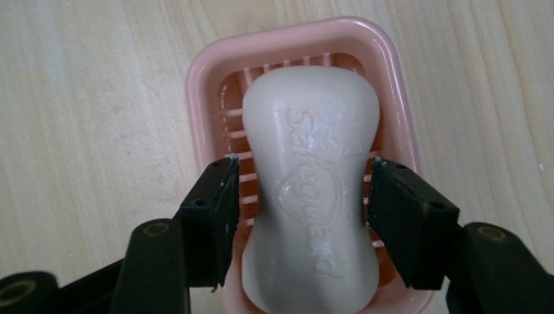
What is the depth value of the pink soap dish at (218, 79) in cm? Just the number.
11.3

